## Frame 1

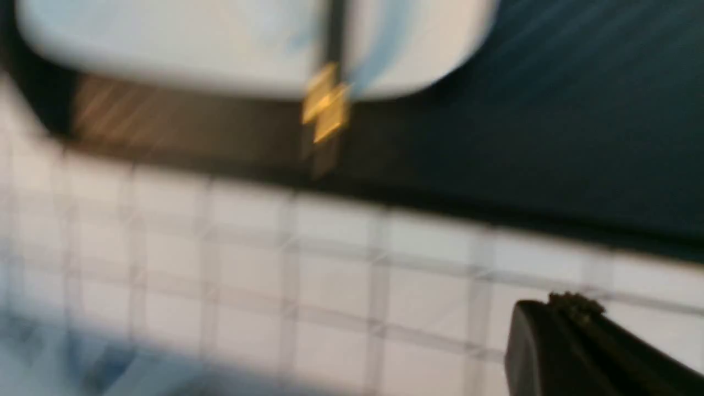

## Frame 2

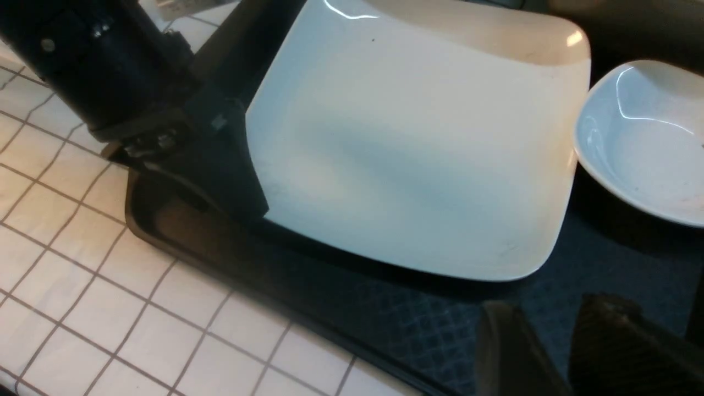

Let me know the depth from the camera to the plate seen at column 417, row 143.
About 38.5 cm.
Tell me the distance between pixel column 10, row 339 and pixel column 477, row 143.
About 36.1 cm.
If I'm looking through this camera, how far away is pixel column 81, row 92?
About 24.5 cm.
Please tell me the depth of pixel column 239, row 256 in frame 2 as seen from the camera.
About 35.6 cm.
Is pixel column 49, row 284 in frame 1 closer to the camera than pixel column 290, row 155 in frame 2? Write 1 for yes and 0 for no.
1
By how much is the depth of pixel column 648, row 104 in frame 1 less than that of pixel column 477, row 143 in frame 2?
17.5 cm.
